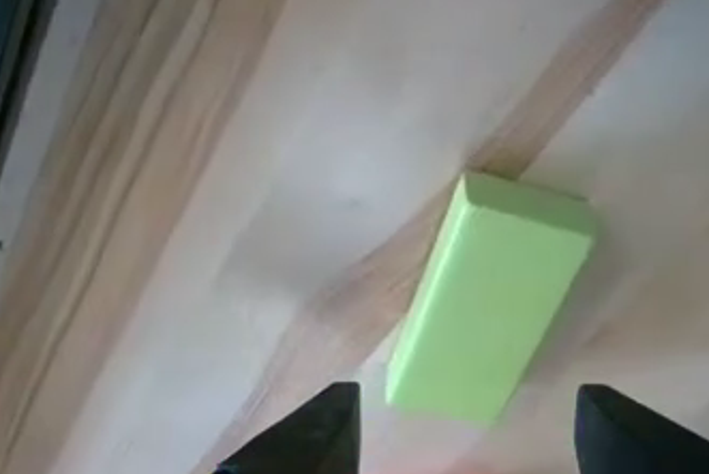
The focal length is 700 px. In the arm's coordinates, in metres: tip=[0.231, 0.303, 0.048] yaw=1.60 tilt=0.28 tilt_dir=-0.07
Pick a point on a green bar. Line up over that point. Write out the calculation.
Green bar: pixel (487, 299)
Where the gripper would land: (473, 261)
Gap right in the picture ≈ 0.004 m
Gap up in the picture ≈ -0.010 m
Picture right, in the arm's axes = (cos(yaw), sin(yaw)) = (cos(1.60), sin(1.60)) = (-0.029, 1.000)
Picture up, in the arm's axes = (-sin(yaw), cos(yaw)) = (-1.000, -0.029)
Move = gap right × picture right + gap up × picture up = 0.004 × (-0.029, 1.000) + (-0.010) × (-1.000, -0.029) = (0.010, 0.004) m
Target = tip + move = (0.231, 0.303) + (0.010, 0.004) = (0.241, 0.307) m
Distance to move = √(0.010² + 0.004²) = 0.011 m
Lined up already (within 0.02 m)? 0.011 < 0.02, so yes
